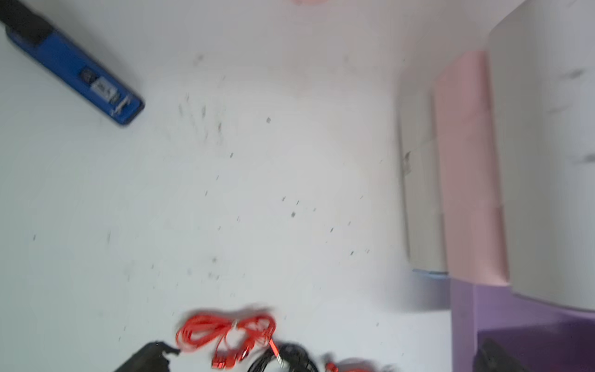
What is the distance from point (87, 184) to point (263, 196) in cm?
18.2

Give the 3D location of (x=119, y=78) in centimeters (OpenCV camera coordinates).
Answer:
(-19.9, -11.4, 36.8)

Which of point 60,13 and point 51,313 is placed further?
point 60,13

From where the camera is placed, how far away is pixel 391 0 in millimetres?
436

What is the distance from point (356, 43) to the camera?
418 millimetres

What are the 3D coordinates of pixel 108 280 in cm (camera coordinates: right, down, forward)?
(-19.1, 9.0, 33.7)

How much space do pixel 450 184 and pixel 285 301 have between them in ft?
0.69

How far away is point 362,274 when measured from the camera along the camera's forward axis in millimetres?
373

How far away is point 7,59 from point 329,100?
35.2 cm

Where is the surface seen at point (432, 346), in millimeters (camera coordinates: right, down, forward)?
(164, 181, 372)

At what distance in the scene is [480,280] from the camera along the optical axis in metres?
0.25

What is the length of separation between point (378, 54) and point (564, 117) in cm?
27.9

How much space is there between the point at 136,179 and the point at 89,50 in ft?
0.49

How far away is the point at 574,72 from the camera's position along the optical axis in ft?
0.59

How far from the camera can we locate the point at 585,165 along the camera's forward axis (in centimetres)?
17.2

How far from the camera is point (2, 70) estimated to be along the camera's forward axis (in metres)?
0.35

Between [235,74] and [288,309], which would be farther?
[235,74]

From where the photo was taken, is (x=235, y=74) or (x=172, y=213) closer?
(x=172, y=213)

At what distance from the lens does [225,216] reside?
36.2 centimetres

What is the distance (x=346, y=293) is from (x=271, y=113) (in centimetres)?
22.1

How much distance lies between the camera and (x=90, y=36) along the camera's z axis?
370mm
